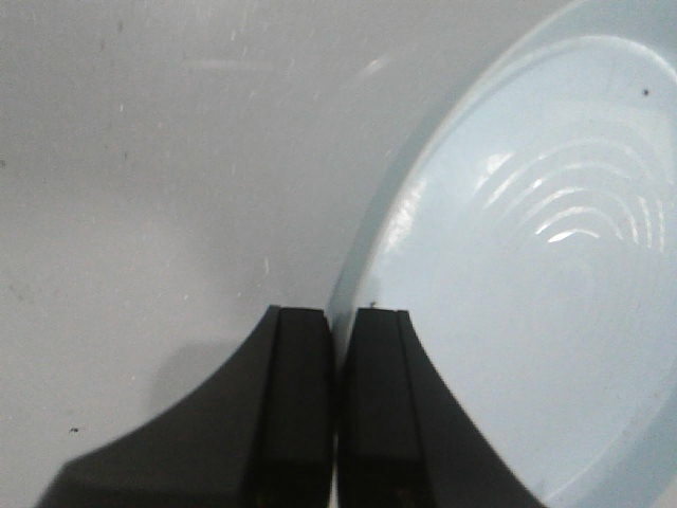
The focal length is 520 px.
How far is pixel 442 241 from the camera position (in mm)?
140

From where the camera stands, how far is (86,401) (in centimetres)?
18.3

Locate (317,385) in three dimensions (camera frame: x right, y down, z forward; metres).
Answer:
(-0.004, 0.026, 0.088)

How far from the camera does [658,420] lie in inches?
7.35

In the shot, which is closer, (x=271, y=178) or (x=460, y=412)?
(x=460, y=412)

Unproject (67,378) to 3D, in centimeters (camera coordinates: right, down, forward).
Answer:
(-9.4, 5.1, 18.0)

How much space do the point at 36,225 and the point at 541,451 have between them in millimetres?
182

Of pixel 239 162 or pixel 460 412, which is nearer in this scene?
pixel 460 412

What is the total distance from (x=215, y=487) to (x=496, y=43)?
0.530 feet

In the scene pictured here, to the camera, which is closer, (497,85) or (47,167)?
(497,85)

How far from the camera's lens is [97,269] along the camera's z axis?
0.566 feet

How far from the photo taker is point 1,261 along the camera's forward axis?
0.166 meters

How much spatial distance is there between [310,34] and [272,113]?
2.7cm

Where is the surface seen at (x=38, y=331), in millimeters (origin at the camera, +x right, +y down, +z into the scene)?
(-100, 34, 174)

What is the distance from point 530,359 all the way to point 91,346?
145mm

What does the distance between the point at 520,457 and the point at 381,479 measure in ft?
0.411

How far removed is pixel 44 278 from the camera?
170 millimetres

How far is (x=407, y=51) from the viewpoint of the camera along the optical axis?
0.171 m

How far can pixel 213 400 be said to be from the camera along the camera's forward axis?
8.1 cm

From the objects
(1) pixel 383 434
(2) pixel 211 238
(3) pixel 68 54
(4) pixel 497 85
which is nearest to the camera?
(1) pixel 383 434

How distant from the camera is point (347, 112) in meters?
0.173

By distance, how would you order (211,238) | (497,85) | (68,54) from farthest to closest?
(211,238)
(68,54)
(497,85)
